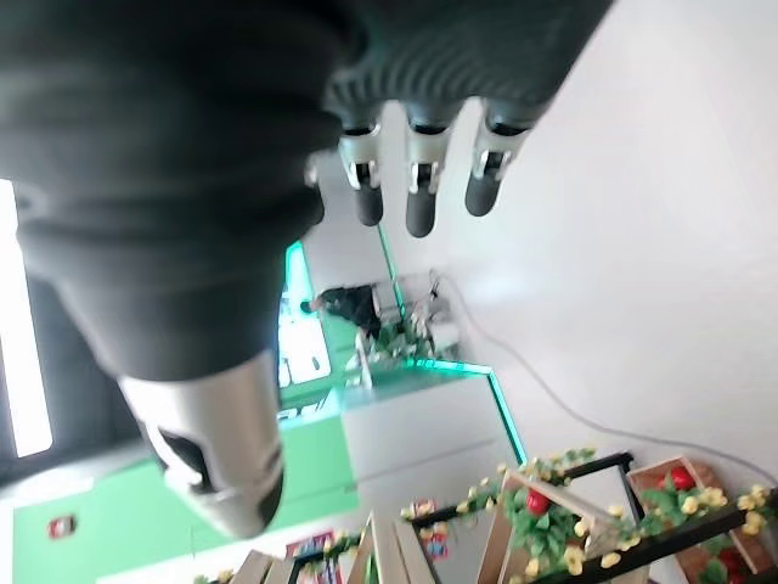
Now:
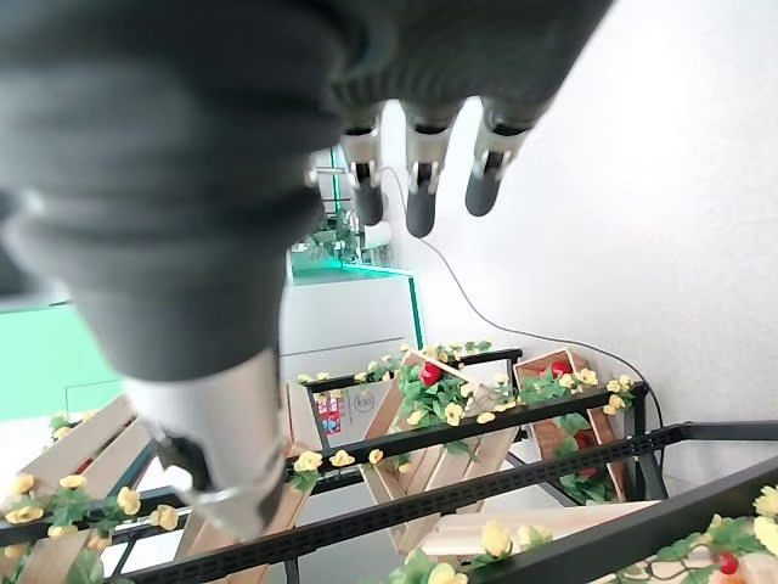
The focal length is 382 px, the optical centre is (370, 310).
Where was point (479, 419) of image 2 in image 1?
[603, 562]
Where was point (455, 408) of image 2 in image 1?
[574, 552]
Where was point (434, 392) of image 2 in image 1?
[546, 525]
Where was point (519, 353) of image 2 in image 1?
[629, 458]
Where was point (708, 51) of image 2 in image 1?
[733, 166]
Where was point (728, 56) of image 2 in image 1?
[756, 168]
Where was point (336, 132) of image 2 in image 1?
on the gripper
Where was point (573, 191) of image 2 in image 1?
[637, 291]
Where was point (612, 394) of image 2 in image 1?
[747, 512]
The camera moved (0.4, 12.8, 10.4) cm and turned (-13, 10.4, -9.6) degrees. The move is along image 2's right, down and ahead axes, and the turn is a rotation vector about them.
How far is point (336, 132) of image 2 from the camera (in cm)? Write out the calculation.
In image 1: it moves with the camera, so can't triangulate
Depth ≈ 6.7 cm
